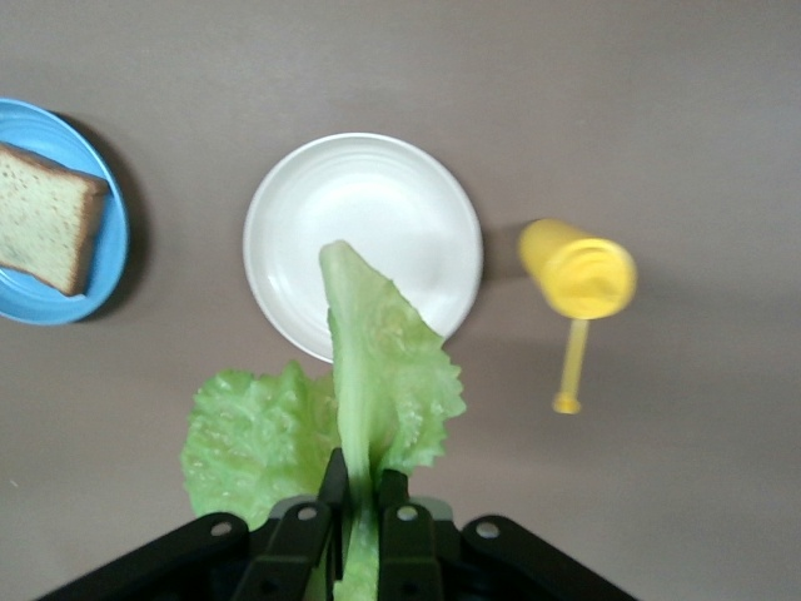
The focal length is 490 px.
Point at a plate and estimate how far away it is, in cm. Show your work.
Pixel: (368, 190)
Edges: (246, 265), (476, 218)
Span in pixels = sqrt((476 - 246)**2 + (265 - 218)**2) = 235 px
True span ~ 20.1 cm
Distance from the camera = focal length * true span / span in pixels = 490 * 20.1 / 235 = 41.9 cm
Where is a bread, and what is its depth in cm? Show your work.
Pixel: (51, 203)
Edges: (30, 273), (55, 163)
Span in pixels = sqrt((55 - 30)**2 + (273 - 163)**2) = 113 px
True span ~ 10.5 cm
Distance from the camera = focal length * true span / span in pixels = 490 * 10.5 / 113 = 45.5 cm
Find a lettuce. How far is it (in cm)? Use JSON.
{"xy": [265, 432], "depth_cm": 16.4}
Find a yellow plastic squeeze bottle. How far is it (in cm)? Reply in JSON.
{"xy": [585, 274], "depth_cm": 26.3}
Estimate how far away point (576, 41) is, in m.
0.37
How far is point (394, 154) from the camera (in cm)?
38.8
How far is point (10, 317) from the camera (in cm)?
46.2
